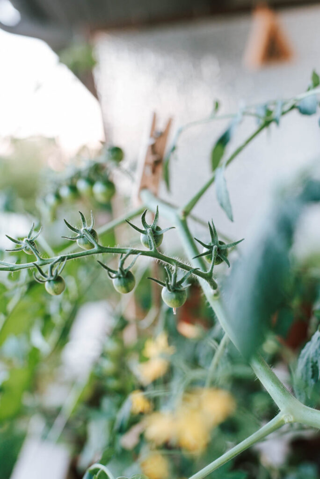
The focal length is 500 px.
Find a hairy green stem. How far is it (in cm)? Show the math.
Pixel: (227, 163)
Endpoints: (179, 214), (303, 97)
Size in pixels = sqrt((303 - 179)^2 + (214 - 97)^2) = 170 px
True size: about 11.2 cm
Depth = focal length * true size / size in pixels = 500 * 11.2 / 170 = 32.9 cm
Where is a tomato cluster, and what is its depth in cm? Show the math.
Pixel: (88, 181)
Endpoints: (48, 207), (123, 156)
Size in pixels = sqrt((123 - 48)^2 + (207 - 156)^2) = 91 px
True size: about 8.0 cm
Depth = focal length * true size / size in pixels = 500 * 8.0 / 91 = 44.0 cm
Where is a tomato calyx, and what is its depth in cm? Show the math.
Pixel: (215, 247)
Endpoints: (207, 221), (228, 266)
Size in pixels = sqrt((228 - 207)^2 + (266 - 221)^2) = 50 px
True size: about 2.5 cm
Depth = focal length * true size / size in pixels = 500 * 2.5 / 50 = 25.0 cm
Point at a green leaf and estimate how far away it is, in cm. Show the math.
Pixel: (223, 193)
Endpoints: (218, 168), (230, 220)
Size in pixels = sqrt((230 - 218)^2 + (220 - 168)^2) = 53 px
True size: about 3.2 cm
Depth = focal length * true size / size in pixels = 500 * 3.2 / 53 = 30.2 cm
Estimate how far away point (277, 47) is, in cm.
65.7
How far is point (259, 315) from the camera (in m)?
0.25
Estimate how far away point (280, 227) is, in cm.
28.3
